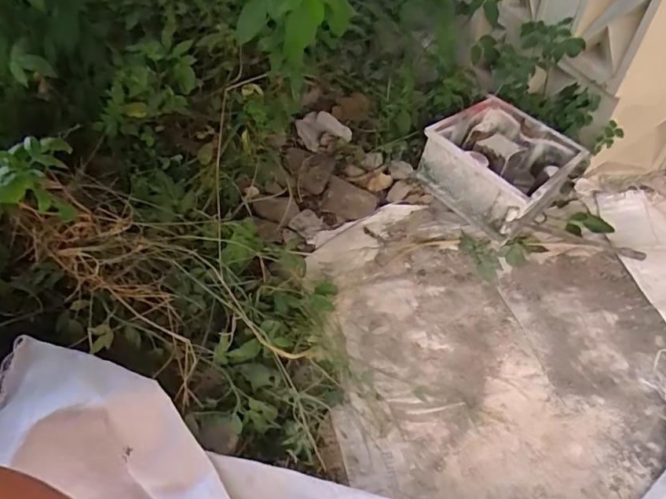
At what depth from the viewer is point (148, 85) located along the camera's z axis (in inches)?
25.31

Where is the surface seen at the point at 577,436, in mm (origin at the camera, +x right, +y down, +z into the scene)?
(324, 248, 628)

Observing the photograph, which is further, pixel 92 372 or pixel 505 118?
pixel 505 118

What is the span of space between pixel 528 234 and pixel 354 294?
36.6 cm

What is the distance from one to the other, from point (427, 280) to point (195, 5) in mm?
571

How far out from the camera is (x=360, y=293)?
76.8cm

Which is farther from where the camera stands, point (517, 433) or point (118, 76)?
point (118, 76)

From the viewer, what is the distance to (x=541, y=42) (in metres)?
1.032

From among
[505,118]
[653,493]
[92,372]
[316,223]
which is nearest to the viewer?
[92,372]

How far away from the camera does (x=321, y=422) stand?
0.600 m

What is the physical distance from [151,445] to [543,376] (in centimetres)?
53.2

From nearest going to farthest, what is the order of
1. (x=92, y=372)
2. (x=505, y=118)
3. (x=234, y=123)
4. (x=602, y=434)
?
(x=92, y=372) → (x=602, y=434) → (x=234, y=123) → (x=505, y=118)

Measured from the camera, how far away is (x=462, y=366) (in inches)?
27.31

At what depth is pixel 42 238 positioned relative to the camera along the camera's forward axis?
1.940 ft

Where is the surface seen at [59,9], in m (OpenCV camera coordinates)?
(-0.344, -0.301, 0.598)

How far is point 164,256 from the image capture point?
2.060 feet

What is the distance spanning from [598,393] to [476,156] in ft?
1.394

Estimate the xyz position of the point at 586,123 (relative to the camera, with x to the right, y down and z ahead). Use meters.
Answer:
(0.515, -0.256, 0.966)

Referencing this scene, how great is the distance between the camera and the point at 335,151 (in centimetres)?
91.9

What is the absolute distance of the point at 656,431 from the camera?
634mm

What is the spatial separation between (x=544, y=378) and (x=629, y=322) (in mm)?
208

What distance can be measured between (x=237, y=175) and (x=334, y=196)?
18.9 cm

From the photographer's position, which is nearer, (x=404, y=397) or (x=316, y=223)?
(x=404, y=397)
